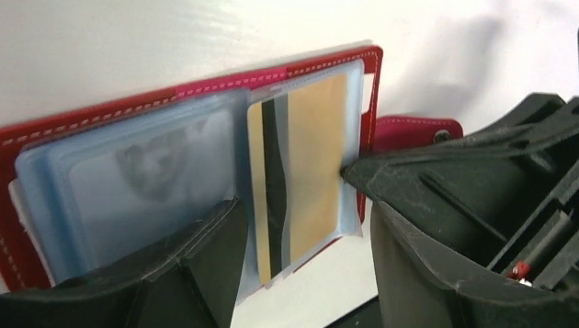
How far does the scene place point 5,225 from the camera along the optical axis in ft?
0.364

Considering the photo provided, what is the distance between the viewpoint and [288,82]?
15.8 cm

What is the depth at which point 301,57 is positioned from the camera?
0.161m

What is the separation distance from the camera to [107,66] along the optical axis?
0.115 meters

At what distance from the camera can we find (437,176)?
18.1 centimetres

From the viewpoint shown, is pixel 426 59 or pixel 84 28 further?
pixel 426 59

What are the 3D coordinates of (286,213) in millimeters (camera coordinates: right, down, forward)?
(-1, 22, 176)

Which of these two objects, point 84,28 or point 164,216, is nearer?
point 84,28

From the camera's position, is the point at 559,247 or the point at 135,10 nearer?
the point at 135,10

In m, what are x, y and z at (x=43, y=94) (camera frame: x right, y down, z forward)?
(-0.063, -0.018, 0.107)

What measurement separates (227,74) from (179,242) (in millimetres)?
65

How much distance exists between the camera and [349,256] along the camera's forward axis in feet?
0.808

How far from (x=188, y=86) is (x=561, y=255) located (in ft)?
0.558

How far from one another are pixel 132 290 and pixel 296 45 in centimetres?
11.5

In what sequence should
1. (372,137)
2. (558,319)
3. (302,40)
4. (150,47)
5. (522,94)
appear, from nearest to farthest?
(558,319), (150,47), (302,40), (372,137), (522,94)

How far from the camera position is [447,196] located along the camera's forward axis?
0.589ft

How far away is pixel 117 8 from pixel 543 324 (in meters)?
0.118

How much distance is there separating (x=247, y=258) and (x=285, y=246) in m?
0.021

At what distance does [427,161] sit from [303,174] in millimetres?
58

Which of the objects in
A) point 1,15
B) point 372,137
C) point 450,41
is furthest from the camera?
point 450,41

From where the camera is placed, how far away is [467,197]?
0.590 feet

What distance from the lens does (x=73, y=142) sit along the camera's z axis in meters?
0.111

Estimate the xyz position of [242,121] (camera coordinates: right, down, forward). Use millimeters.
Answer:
(-17, -15, 145)
